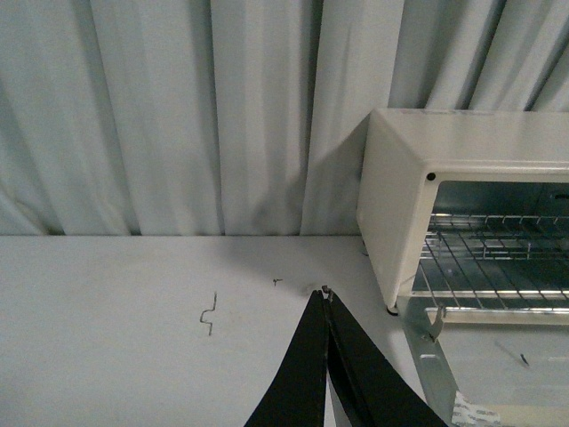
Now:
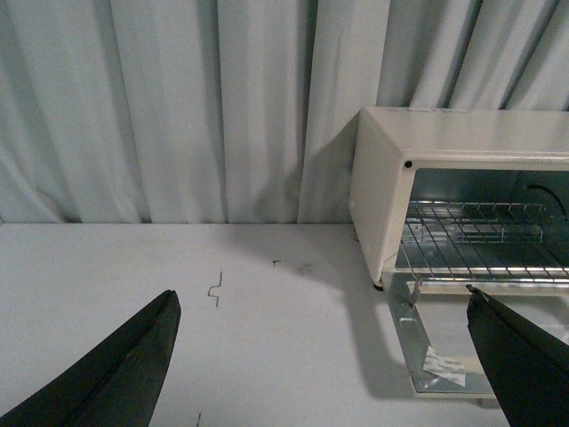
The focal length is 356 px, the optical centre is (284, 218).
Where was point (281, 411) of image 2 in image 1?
out of view
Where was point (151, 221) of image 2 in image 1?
[140, 233]
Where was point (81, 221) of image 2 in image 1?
[64, 233]
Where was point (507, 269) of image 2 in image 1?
[540, 293]
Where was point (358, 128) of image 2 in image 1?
[368, 132]
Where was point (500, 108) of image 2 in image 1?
[526, 109]
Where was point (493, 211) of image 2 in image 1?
[520, 224]
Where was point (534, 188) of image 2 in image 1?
[563, 198]
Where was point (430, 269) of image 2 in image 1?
[452, 293]
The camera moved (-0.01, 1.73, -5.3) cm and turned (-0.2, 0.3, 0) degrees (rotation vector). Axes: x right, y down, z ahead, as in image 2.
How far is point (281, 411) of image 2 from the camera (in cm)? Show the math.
Match in image 1: out of view, so can't triangulate
Depth ≈ 33.6 cm
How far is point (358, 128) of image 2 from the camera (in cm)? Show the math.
Match in image 1: (368, 132)
Lens distortion: small
With the camera's turn undone = (368, 132) rotated by (0.2, -0.3, 0) degrees = (366, 131)
Shift in x = 366 - 358 = 8 px, too small to triangulate
Depth ≈ 52.5 cm
